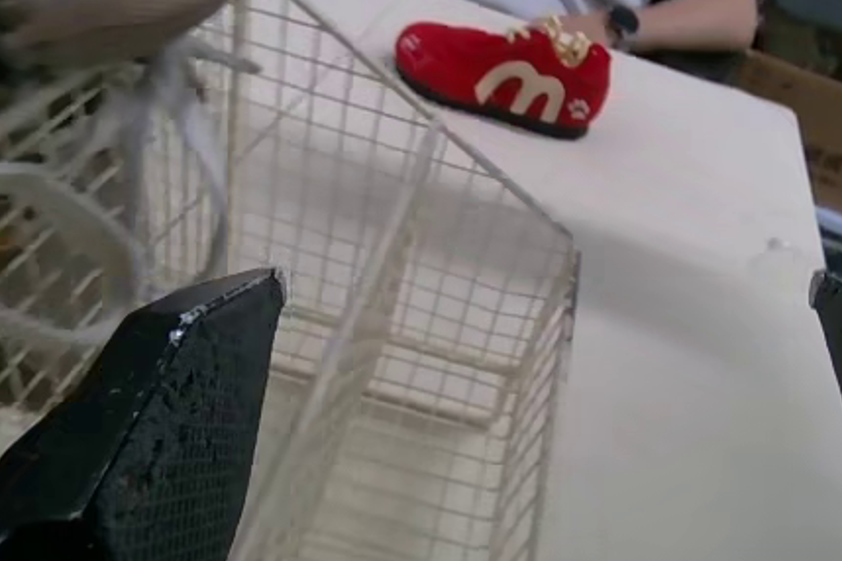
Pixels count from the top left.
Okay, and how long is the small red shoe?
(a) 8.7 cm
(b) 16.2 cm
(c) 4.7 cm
(b) 16.2 cm
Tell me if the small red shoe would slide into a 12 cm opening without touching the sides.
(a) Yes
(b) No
(a) Yes
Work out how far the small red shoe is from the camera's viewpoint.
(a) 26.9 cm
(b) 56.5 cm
(b) 56.5 cm
